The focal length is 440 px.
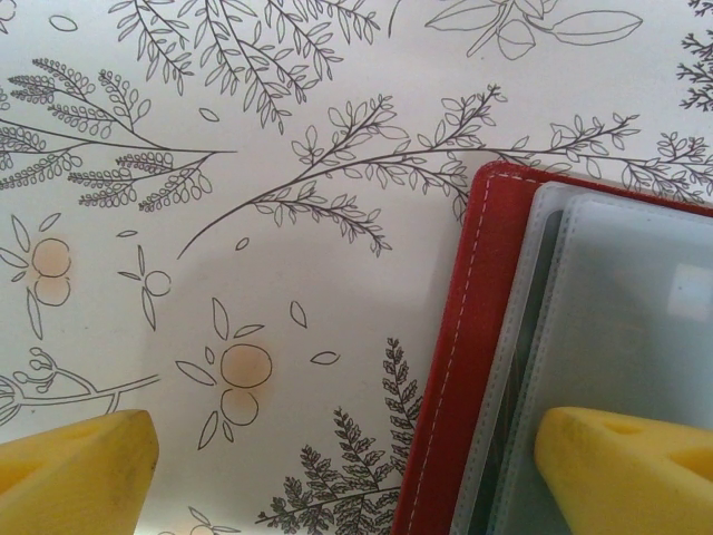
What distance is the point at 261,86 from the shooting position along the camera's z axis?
10.8cm

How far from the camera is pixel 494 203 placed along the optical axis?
0.324 feet

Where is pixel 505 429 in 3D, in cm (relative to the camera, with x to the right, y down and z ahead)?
(3.3, 3.6, 9.7)

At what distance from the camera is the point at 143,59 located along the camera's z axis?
11.1cm

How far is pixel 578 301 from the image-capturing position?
0.09 metres

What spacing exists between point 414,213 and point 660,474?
67mm

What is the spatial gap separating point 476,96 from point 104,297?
0.10 meters

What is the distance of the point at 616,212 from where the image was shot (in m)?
0.09

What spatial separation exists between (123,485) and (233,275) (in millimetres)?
49

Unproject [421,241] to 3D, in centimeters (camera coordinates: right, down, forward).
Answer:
(1.5, -0.6, 10.4)

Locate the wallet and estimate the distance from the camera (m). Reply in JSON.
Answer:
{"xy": [446, 390], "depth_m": 0.099}

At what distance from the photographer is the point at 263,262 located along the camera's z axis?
106mm

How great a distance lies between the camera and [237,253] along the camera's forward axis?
10.7 centimetres

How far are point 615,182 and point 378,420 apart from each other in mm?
79

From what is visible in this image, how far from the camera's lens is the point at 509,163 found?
0.10 m
